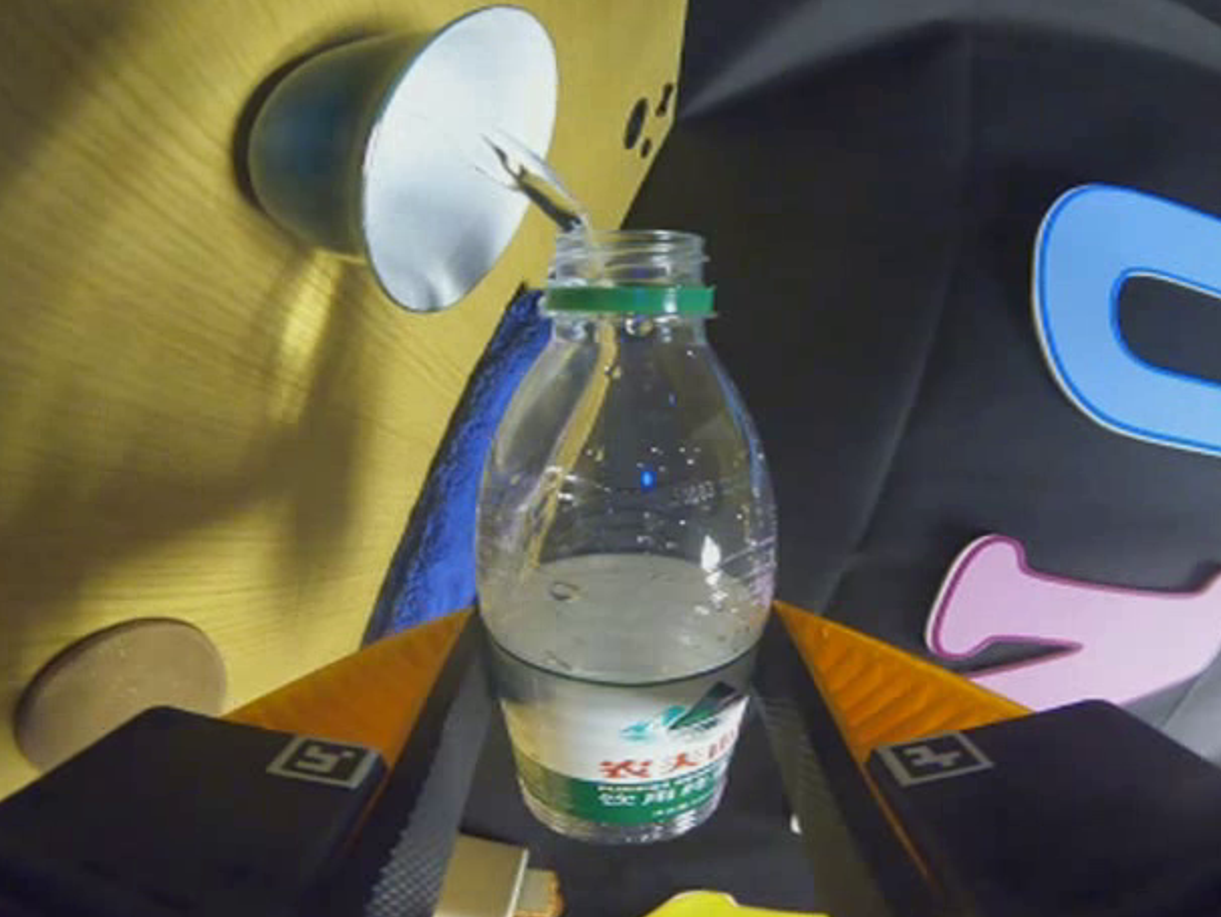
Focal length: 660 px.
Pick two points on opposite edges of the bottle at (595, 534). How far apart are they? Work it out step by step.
Actual size ≈ 5.7 cm
Edge pixels: (478, 534), (774, 534)
Apparent size = 774 − 478 = 296 px
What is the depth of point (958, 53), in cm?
56.5
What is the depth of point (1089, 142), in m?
0.54
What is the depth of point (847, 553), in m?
0.54
